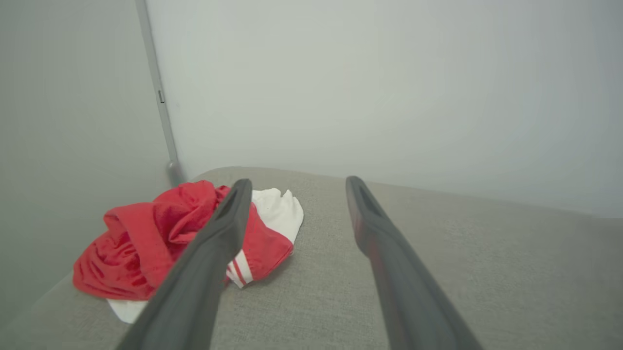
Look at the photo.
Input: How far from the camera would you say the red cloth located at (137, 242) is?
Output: About 21.0 cm.
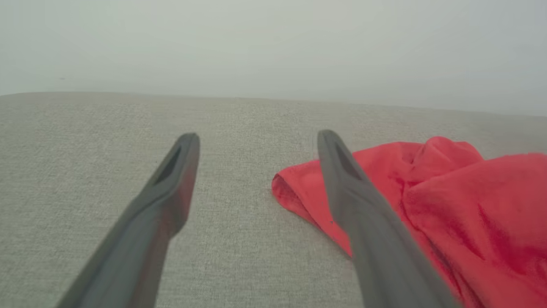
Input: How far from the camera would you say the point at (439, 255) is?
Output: About 21.7 cm.
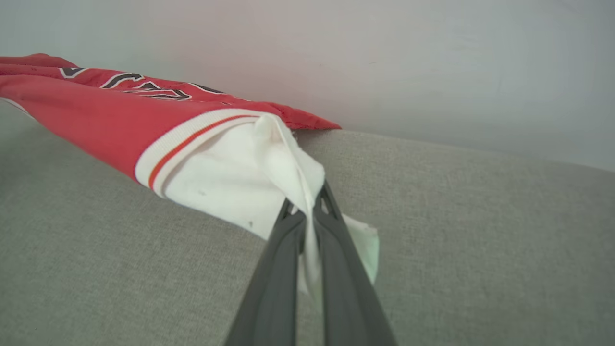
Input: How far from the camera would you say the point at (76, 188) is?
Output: About 22.3 cm.
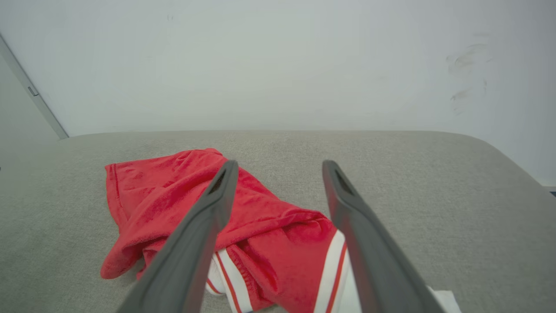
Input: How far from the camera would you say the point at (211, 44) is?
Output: About 57.4 cm.
